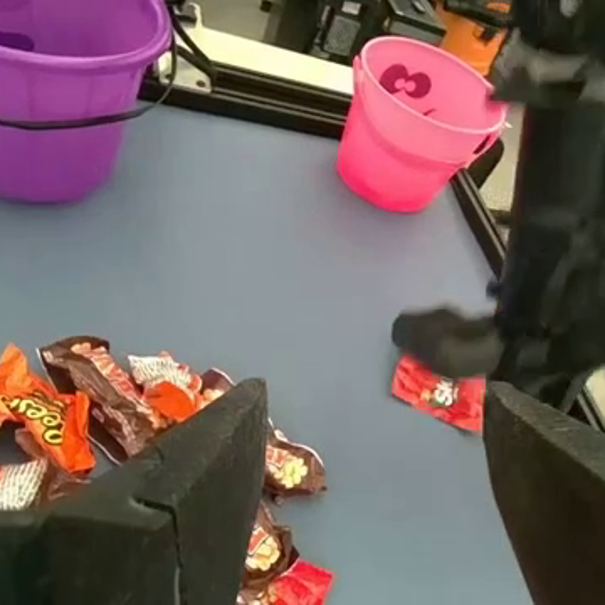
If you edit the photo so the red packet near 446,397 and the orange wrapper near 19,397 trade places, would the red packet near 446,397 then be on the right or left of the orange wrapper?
Left.
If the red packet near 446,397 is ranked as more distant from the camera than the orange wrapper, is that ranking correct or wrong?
Correct.
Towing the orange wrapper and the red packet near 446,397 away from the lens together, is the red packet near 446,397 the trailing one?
No.
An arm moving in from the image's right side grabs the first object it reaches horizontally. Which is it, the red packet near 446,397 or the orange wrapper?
The red packet.
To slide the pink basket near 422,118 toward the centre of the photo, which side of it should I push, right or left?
Right.
